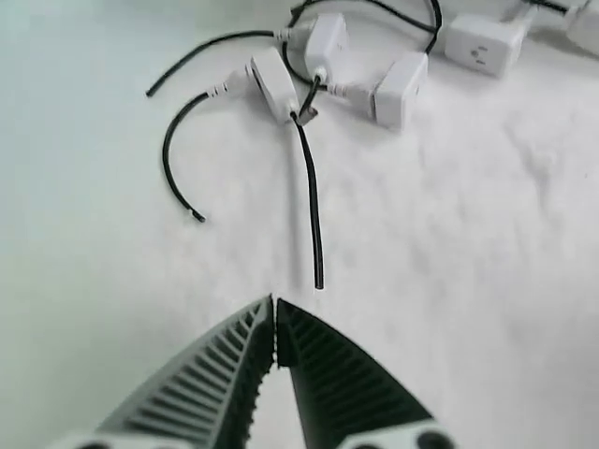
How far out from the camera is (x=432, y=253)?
9.56 inches

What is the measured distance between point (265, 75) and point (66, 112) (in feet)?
0.53

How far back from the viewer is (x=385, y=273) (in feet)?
0.79

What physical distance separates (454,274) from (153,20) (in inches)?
12.01

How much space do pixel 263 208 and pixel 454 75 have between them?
0.16 m

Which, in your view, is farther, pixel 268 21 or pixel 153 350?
pixel 268 21

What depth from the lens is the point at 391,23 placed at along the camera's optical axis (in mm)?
312

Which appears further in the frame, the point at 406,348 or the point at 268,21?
the point at 268,21

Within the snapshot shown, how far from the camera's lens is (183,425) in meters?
0.08

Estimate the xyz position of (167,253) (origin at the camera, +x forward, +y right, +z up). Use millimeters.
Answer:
(270, -79, -21)

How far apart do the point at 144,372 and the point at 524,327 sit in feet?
0.68

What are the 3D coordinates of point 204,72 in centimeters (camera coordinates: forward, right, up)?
(32.3, -6.6, 11.2)

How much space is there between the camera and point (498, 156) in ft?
0.85

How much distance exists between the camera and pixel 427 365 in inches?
8.72

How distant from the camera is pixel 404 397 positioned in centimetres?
9.1

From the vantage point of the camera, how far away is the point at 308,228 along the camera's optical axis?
0.26 m

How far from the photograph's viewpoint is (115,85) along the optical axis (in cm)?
33.1

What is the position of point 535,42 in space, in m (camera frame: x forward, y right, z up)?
(0.287, 0.165, 0.120)

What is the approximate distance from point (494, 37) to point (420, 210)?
0.12 metres

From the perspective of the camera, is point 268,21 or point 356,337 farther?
point 268,21

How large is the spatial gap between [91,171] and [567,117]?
1.045ft
